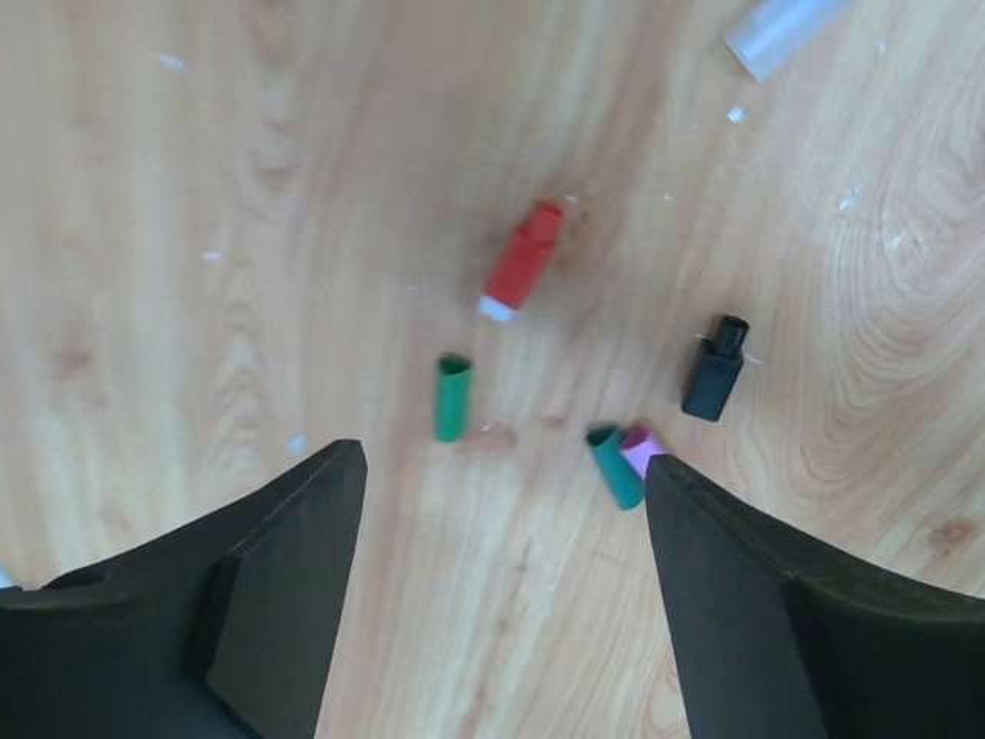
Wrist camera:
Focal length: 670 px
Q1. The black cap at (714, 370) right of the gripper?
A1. yes

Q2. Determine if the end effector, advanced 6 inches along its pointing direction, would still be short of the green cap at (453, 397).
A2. no

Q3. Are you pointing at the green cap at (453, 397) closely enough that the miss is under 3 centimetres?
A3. no

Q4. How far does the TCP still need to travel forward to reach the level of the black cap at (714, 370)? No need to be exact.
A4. 5 centimetres forward.

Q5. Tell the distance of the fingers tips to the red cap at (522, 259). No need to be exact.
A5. Something like 8 centimetres.

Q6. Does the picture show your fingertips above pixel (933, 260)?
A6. No.

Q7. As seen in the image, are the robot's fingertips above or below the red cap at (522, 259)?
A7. In the image, the robot's fingertips are below the red cap at (522, 259).

